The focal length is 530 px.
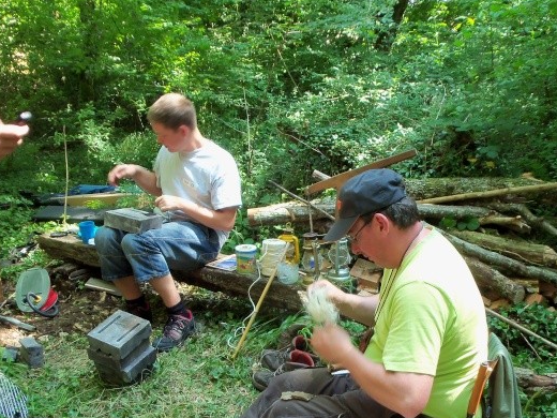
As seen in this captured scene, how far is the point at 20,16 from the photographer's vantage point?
8792mm

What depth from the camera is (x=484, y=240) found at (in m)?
4.81

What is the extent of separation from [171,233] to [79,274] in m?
1.48

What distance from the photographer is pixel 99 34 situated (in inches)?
344

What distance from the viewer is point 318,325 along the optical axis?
6.98ft

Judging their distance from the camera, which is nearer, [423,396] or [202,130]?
[423,396]

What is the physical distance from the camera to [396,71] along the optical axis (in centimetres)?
812

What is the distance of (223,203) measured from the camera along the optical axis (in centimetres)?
412

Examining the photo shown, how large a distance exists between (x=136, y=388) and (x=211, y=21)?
25.6 ft

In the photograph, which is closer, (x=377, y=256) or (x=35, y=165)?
(x=377, y=256)

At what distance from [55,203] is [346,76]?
4.42 meters

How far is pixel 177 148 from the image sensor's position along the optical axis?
420 cm

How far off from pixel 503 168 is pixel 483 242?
1203 millimetres

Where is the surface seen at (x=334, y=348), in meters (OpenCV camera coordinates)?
(0.21, 0.53, 2.00)

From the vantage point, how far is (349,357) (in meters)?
1.96

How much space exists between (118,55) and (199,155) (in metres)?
5.53

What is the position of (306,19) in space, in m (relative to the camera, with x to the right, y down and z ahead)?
(0.49, -3.27, 9.44)

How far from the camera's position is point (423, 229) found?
226cm

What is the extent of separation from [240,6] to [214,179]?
6.56m

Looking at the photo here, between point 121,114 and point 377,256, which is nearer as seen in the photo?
point 377,256

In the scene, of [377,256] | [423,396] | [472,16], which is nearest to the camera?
[423,396]

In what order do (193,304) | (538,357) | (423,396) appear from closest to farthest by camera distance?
(423,396)
(538,357)
(193,304)

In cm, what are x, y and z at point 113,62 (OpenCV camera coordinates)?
(-268, -236, 871)
